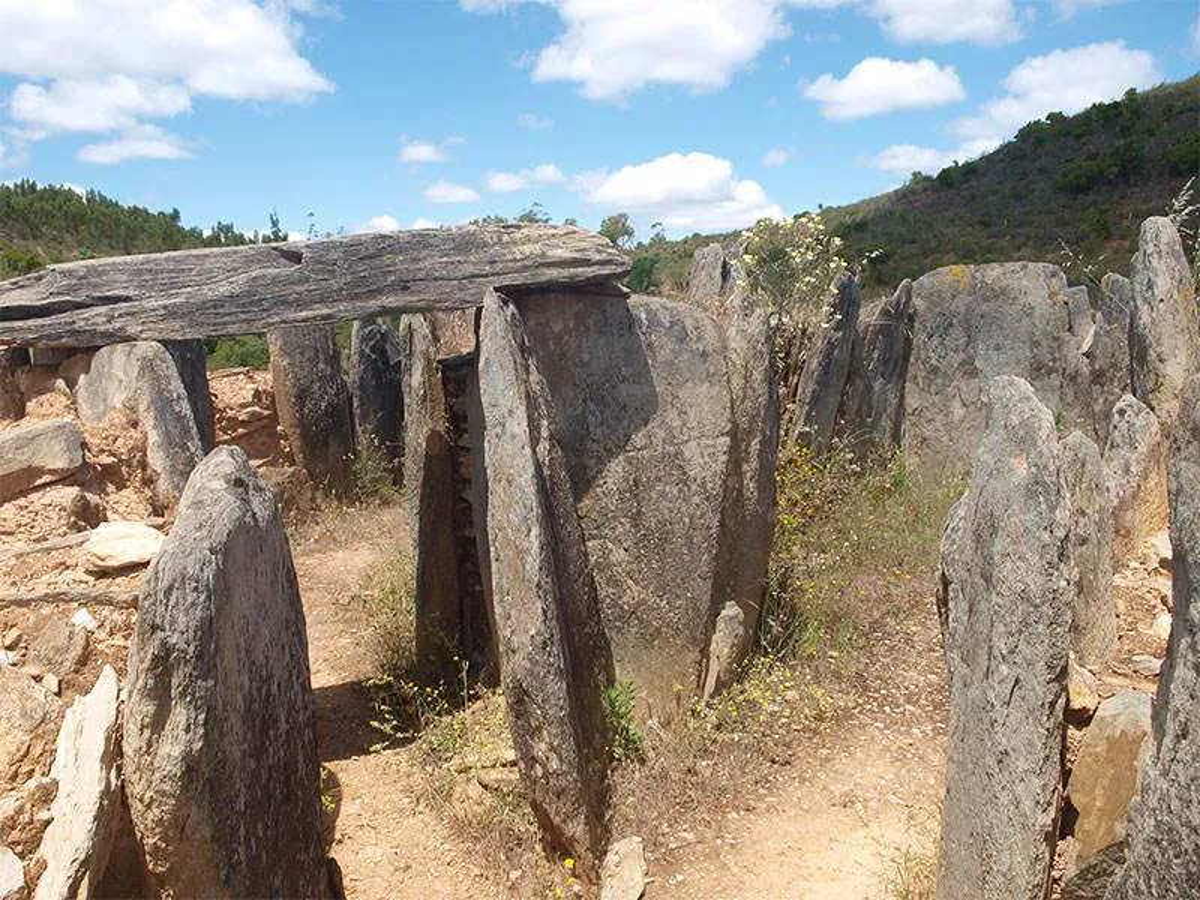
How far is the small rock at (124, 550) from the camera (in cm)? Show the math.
Opposite edges: (83, 546), (161, 546)
Real size: about 30.7 cm
Apparent size = 161 - 83 = 78 px
Focal length: about 970 px
Distance from the camera = focal length * real size / apparent size = 970 * 30.7 / 78 = 381.8 cm
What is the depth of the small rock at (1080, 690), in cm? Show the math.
Opposite edges: (1075, 656), (1073, 724)
Real size: about 22.4 cm
Apparent size = sqrt((1075 - 1073)^2 + (724 - 656)^2) = 68 px
Distance from the camera = focal length * real size / apparent size = 970 * 22.4 / 68 = 319.5 cm
